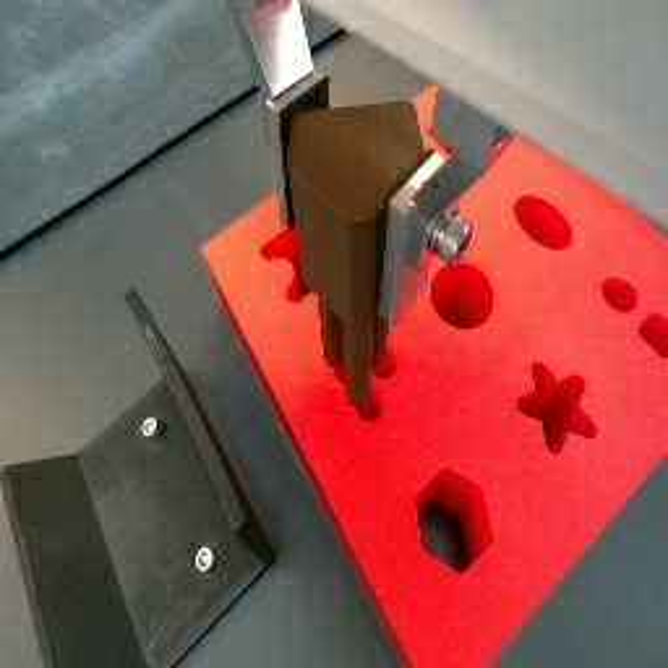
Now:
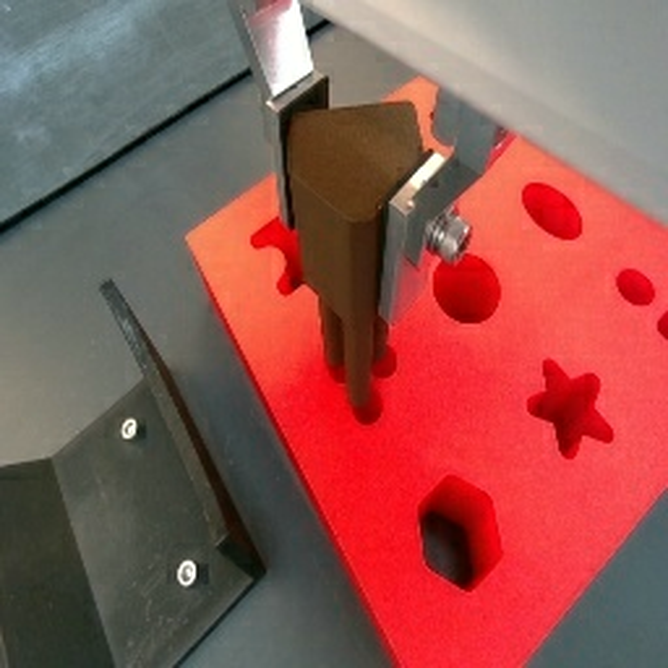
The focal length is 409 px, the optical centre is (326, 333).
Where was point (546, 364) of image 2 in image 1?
[535, 366]
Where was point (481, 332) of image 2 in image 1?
[475, 337]
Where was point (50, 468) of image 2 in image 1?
[77, 463]
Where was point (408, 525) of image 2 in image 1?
[406, 514]
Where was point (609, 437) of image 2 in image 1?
[592, 433]
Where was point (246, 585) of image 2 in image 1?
[259, 570]
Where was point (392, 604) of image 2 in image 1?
[392, 584]
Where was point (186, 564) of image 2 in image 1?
[203, 551]
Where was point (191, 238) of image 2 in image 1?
[206, 250]
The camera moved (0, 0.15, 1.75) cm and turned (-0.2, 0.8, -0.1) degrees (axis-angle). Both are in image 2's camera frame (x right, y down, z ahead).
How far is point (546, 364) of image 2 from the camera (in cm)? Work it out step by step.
In image 1: (535, 366)
Lens distortion: small, but non-square pixels can throw off triangulation
Depth by eye ≈ 19.8 cm
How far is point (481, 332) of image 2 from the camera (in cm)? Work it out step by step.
In image 1: (475, 337)
Lens distortion: small
Without the rotation = (475, 337) rotated by (0.2, -0.8, 0.1) degrees = (469, 336)
Shift in x = 469 - 481 = -12 px
Pixels from centre = 469 - 326 = 143 px
Depth = (focal length · move right - pixels from centre · move ahead) / shift = (409 · 0 - 143 · 1.75) / (-12) = (0 - 250.25) / (-12) = -250.25 / (-12) = 20.9 cm
